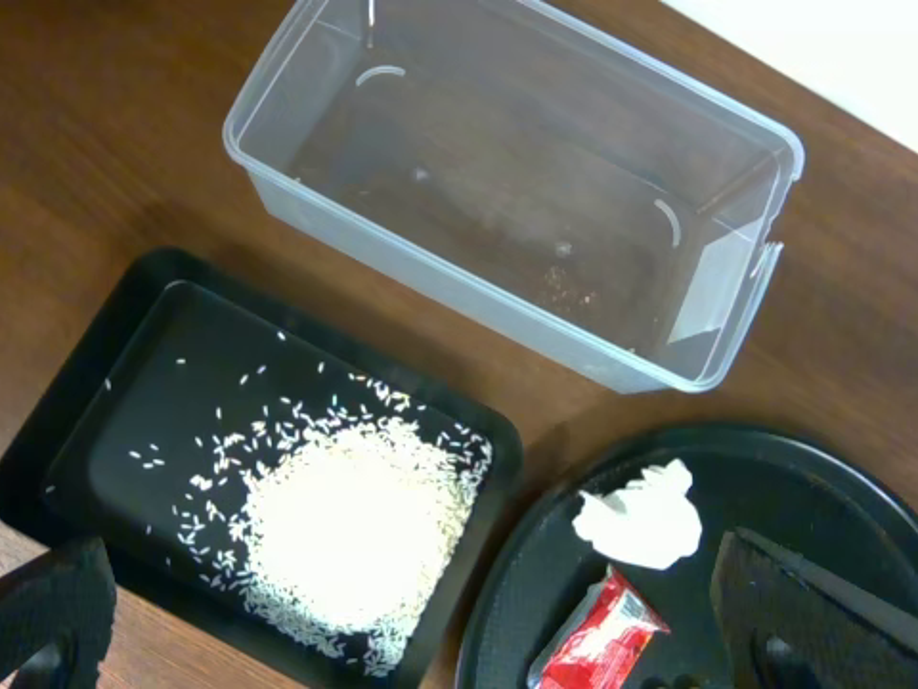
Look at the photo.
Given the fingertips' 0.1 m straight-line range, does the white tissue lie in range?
no
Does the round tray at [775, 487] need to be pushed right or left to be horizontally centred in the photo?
left
